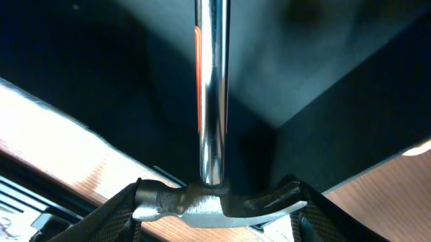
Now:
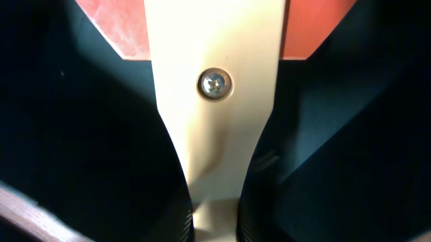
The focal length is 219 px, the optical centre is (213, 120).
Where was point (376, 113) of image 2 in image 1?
[371, 65]
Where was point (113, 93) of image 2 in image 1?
[130, 33]
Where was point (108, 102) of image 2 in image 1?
[124, 43]
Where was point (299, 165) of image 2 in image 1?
[298, 110]
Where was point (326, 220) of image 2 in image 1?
[322, 149]
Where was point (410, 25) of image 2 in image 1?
out of view
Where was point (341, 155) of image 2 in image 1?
[336, 100]
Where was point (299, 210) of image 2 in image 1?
[297, 144]
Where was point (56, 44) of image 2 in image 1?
out of view
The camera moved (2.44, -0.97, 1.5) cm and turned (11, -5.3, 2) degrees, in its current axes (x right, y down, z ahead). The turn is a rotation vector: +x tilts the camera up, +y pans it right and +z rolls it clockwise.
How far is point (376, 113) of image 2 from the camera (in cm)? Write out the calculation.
Same point in image 1: (371, 65)
Lens distortion: small
Without the rotation = (371, 65) rotated by (-11, 5.3, -2) degrees = (397, 100)
Shift in x = 397 - 376 = 21 px
Pixels from centre = 397 - 213 = 184 px
Depth = (focal length × move right - pixels from centre × move ahead) / shift = (219 × 2.44 - 184 × 1.5) / 21 = (534.36 - 276) / 21 = 258.36 / 21 = 12.3 cm
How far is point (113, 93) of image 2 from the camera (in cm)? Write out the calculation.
Same point in image 1: (130, 33)
Lens distortion: small
Without the rotation = (130, 33) rotated by (-11, 5.3, -2) degrees = (154, 83)
Shift in x = 154 - 113 = 41 px
Pixels from centre = 154 - 213 = -59 px
Depth = (focal length × move right - pixels from centre × move ahead) / shift = (219 × 2.44 - (-59) × 1.5) / 41 = (534.36 - (-88.5)) / 41 = 622.86 / 41 = 15.2 cm
